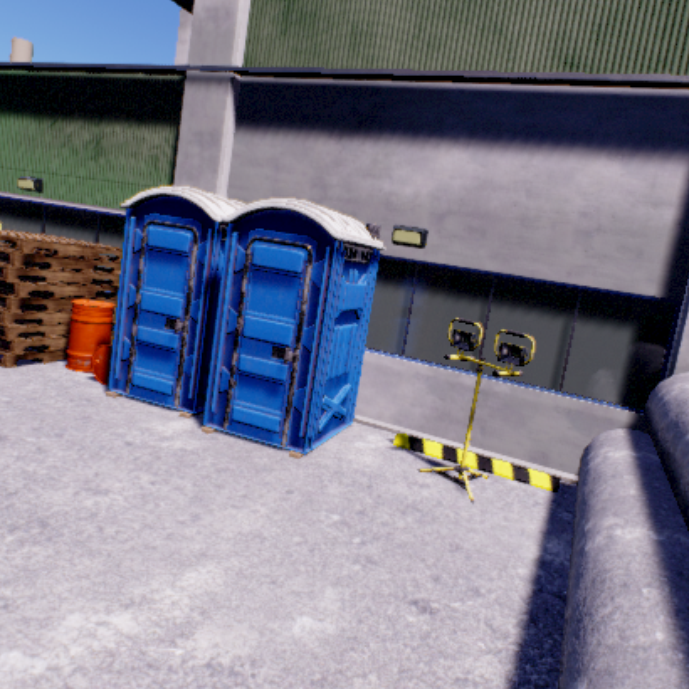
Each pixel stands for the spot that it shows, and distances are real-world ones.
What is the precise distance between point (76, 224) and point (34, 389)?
179 inches

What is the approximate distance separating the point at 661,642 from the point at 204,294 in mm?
6094

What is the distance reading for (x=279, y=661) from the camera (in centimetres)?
329

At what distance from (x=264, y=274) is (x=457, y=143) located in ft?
11.0

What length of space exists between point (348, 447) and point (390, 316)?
2.19 metres

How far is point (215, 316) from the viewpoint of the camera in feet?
24.5

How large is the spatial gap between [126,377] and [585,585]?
649 centimetres

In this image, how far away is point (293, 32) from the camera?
837 centimetres

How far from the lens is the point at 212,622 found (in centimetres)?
355

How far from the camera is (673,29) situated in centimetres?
617

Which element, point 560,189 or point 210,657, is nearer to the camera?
point 210,657

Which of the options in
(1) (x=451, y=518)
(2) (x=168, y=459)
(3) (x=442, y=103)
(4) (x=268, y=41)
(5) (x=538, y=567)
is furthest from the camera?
(4) (x=268, y=41)

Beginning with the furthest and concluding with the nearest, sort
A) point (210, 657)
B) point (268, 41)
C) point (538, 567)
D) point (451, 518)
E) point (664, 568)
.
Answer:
point (268, 41)
point (451, 518)
point (538, 567)
point (210, 657)
point (664, 568)

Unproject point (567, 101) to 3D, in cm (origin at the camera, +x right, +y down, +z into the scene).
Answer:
(291, -317, 674)

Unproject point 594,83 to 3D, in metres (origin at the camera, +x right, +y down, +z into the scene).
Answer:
(3.14, -3.29, 6.47)

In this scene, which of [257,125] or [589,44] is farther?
[257,125]

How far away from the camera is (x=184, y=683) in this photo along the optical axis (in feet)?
10.0

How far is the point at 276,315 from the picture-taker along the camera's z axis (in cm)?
648

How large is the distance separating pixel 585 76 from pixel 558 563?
5638 millimetres

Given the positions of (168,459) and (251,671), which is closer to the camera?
(251,671)

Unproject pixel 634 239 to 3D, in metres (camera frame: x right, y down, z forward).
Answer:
(3.67, -1.33, 6.54)

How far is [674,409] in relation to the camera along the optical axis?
494 centimetres

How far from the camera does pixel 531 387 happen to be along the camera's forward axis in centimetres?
729
